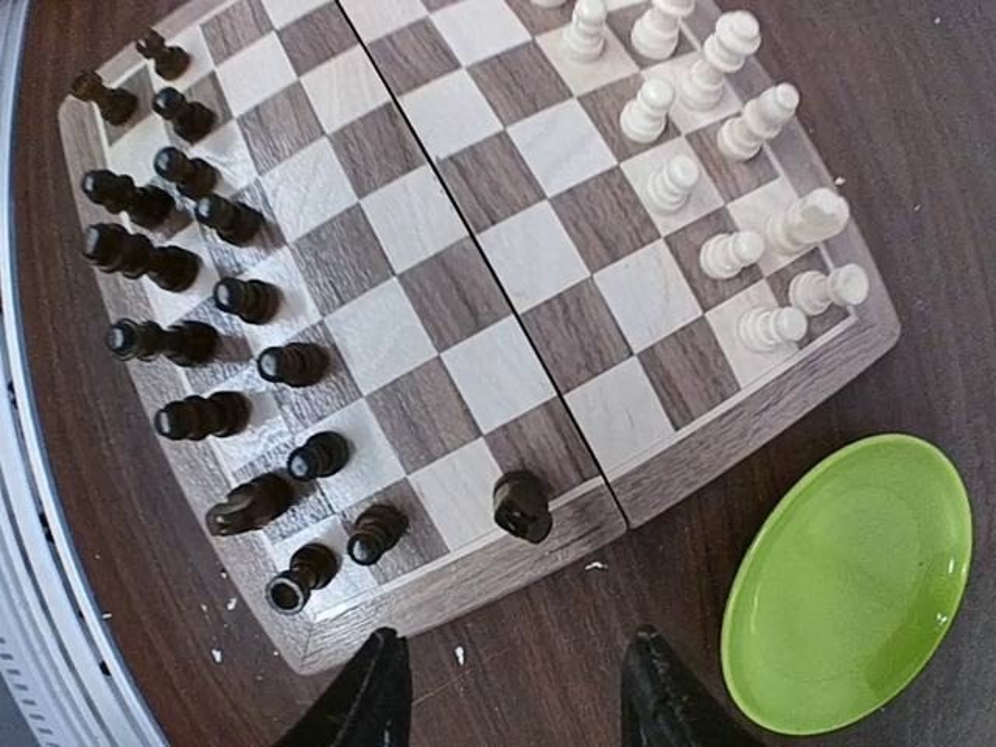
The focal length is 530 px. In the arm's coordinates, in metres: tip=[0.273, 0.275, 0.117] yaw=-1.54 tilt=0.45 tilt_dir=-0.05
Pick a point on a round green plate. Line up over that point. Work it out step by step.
Round green plate: pixel (848, 584)
Where the gripper would land: (504, 537)
Error right in the picture: about 0.161 m
Error up in the picture: about -0.046 m
Picture right, in the arm's axes = (cos(yaw), sin(yaw)) = (cos(-1.54), sin(-1.54)) = (0.031, -1.000)
Picture up, in the arm's axes = (-sin(yaw), cos(yaw)) = (1.000, 0.031)
Move = error right * picture right + error up * picture up = 0.161 * (0.031, -1.000) + (-0.046) * (1.000, 0.031) = (-0.041, -0.162) m
Goal = tip + move = (0.273, 0.275) + (-0.041, -0.162) = (0.232, 0.113) m
Distance to move = sqrt((-0.041)^2 + (-0.162)^2) = 0.167 m
Already lined up (within 0.02 m)? 0.167 >= 0.02, so no
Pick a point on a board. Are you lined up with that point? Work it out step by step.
Board: pixel (461, 240)
Where the gripper would land: (504, 537)
Error right in the picture: about -0.013 m
Error up in the picture: about 0.101 m
Picture right, in the arm's axes = (cos(yaw), sin(yaw)) = (cos(-1.54), sin(-1.54)) = (0.031, -1.000)
Picture up, in the arm's axes = (-sin(yaw), cos(yaw)) = (1.000, 0.031)
Move = error right * picture right + error up * picture up = -0.013 * (0.031, -1.000) + 0.101 * (1.000, 0.031) = (0.101, 0.016) m
Goal = tip + move = (0.273, 0.275) + (0.101, 0.016) = (0.374, 0.291) m
Distance to move = sqrt(0.101^2 + 0.016^2) = 0.102 m
Lined up (within 0.02 m)? 0.102 >= 0.02, so no
